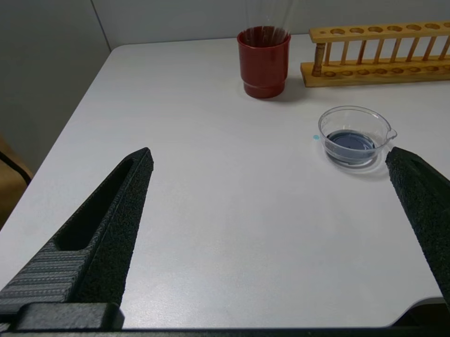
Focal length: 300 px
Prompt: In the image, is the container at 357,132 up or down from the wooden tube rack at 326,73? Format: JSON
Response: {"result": "down"}

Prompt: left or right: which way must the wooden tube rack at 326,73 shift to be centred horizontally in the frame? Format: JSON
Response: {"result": "left"}

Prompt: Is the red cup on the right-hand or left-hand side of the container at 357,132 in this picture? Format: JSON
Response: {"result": "left"}

